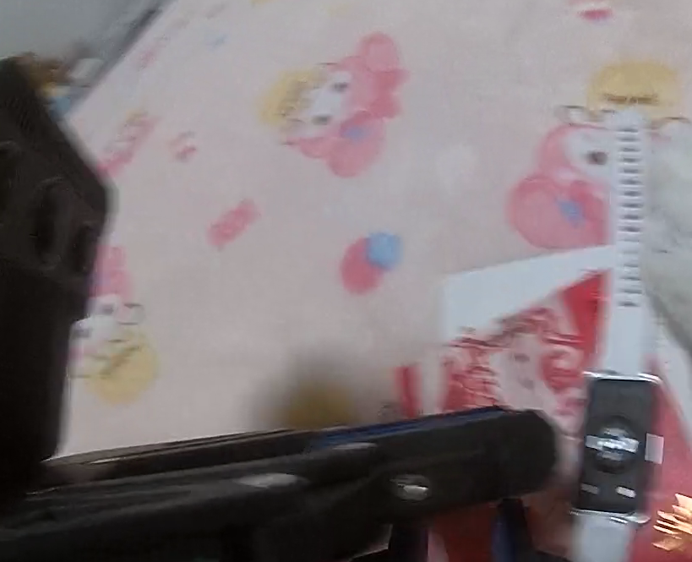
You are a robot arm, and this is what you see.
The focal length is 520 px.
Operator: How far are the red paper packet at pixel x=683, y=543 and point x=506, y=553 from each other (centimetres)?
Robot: 6.8 cm
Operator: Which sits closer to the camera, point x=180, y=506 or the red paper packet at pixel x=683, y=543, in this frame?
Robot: point x=180, y=506
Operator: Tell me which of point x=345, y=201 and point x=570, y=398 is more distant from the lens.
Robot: point x=345, y=201
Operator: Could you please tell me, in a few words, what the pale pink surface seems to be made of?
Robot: Fabric
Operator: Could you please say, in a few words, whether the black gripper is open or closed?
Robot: It is open
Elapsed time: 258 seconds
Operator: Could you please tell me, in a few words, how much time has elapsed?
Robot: 258 seconds
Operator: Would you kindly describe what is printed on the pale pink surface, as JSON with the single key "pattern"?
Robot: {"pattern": "cartoon characters"}
